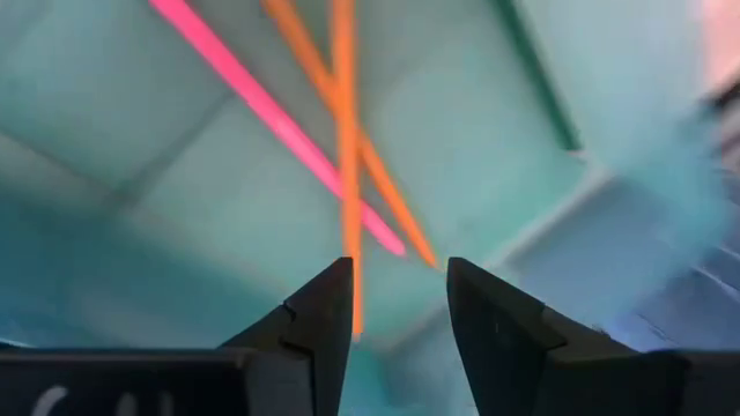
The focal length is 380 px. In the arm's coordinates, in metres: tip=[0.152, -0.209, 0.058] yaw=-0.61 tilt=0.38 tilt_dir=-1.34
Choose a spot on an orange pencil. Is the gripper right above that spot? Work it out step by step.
Orange pencil: pixel (386, 188)
Where the gripper would land: (348, 165)
Gap right in the picture ≈ 0.018 m
Gap up in the picture ≈ -0.015 m
Picture right, in the arm's axes = (cos(yaw), sin(yaw)) = (cos(-0.61), sin(-0.61)) = (0.820, -0.573)
Picture up, in the arm's axes = (-sin(yaw), cos(yaw)) = (0.573, 0.820)
Move = gap right × picture right + gap up × picture up = 0.018 × (0.820, -0.573) + (-0.015) × (0.573, 0.820) = (0.006, -0.023) m
Goal = tip + move = (0.152, -0.209) + (0.006, -0.023) = (0.158, -0.232) m
Distance to move = √(0.006² + (-0.023)²) = 0.024 m
Lined up (within 0.02 m)? 0.024 ≥ 0.02, so no
